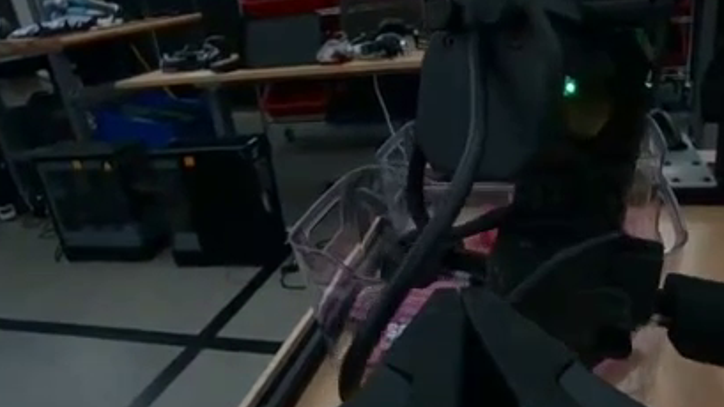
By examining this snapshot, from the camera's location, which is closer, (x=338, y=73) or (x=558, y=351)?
(x=558, y=351)

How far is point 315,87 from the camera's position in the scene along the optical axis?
336.5 cm

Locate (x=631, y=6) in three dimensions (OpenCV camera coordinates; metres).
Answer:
(0.106, -0.078, 0.221)

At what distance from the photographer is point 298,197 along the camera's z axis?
2.918 meters

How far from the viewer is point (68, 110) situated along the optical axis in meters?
3.099

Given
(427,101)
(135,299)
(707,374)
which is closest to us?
(427,101)

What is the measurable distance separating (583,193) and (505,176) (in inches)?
2.58

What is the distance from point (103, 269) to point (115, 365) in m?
0.850

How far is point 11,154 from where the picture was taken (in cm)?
312.7

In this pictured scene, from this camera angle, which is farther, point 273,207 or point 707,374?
point 273,207

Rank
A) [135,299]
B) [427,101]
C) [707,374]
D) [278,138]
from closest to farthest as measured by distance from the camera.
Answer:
1. [427,101]
2. [707,374]
3. [135,299]
4. [278,138]

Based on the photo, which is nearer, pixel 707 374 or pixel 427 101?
pixel 427 101

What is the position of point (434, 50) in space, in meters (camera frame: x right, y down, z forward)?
(0.028, -0.059, 0.220)

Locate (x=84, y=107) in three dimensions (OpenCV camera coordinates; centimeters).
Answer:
(-147.2, -51.2, 314.6)

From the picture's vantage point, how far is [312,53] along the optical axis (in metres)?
2.518

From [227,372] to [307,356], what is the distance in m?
1.490

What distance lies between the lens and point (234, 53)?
111.53 inches

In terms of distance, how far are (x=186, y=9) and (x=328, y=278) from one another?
4.229 meters

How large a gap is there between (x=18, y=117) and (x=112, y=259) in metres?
1.239

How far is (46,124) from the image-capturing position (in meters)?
3.390

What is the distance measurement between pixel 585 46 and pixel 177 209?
249.4 centimetres

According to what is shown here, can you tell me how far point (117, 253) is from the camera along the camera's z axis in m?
2.758

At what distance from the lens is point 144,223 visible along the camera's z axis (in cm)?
268.6
